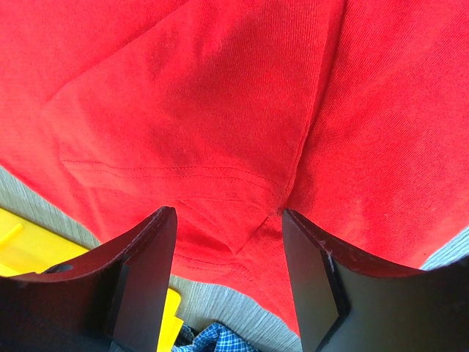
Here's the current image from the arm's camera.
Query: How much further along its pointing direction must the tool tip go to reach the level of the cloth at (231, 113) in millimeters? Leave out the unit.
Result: 33
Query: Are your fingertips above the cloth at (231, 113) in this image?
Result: no
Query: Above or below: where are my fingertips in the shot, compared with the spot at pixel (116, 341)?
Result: above
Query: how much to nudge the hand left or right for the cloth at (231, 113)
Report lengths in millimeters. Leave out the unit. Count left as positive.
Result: -2
